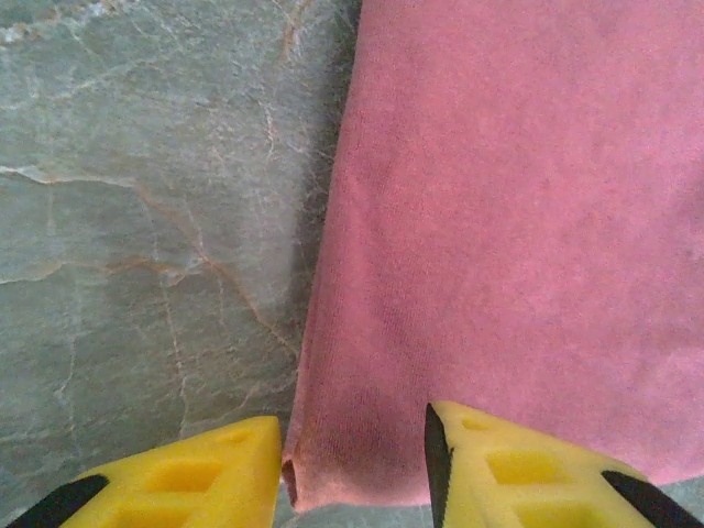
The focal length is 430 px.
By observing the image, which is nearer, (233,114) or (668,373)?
(233,114)

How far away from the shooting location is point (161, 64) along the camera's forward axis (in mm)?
89

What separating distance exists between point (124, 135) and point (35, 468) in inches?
2.78

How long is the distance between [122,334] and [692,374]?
157 millimetres

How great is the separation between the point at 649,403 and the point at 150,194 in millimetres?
146

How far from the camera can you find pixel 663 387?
127 mm

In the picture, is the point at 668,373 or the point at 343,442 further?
the point at 668,373

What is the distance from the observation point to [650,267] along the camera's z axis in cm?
12.4

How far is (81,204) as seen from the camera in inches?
3.41

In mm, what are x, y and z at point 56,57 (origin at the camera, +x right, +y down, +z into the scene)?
(-56, -40, 83)

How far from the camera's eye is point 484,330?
10.8 cm

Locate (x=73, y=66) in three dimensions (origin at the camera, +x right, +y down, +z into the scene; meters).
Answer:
(-0.054, -0.039, 0.084)

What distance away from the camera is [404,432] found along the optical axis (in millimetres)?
102

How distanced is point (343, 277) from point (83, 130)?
0.200 ft

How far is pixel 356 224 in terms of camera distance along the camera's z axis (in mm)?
97

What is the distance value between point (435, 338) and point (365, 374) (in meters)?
0.02

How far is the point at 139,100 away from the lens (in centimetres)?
8.9

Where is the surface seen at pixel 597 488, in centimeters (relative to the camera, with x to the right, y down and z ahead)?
(3.3, 3.0, 5.7)

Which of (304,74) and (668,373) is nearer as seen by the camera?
(304,74)

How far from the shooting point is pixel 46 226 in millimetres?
85

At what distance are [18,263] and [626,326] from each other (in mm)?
150
